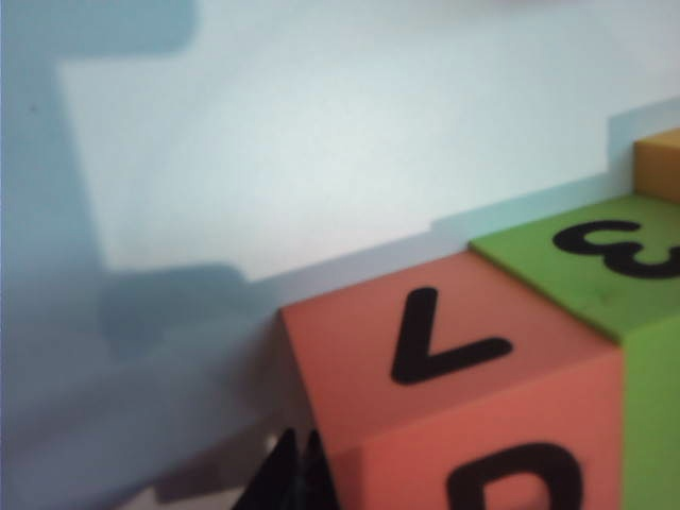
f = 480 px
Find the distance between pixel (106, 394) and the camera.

It's about 111 millimeters away.

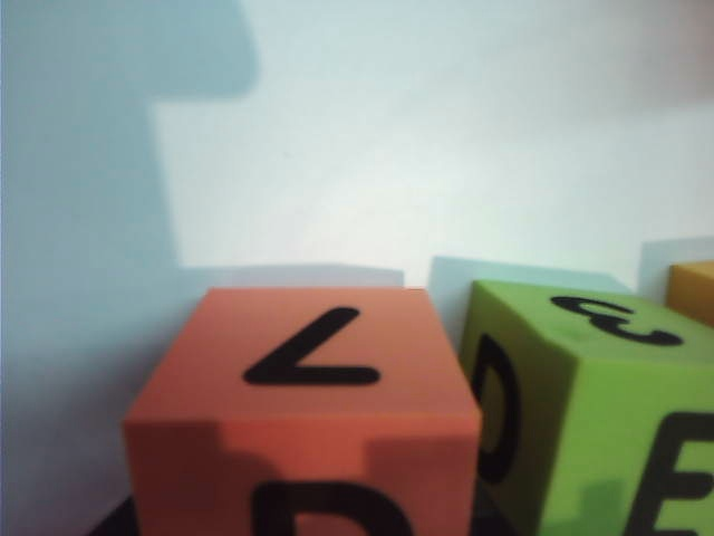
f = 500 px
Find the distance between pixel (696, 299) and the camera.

It's about 133 millimeters away.

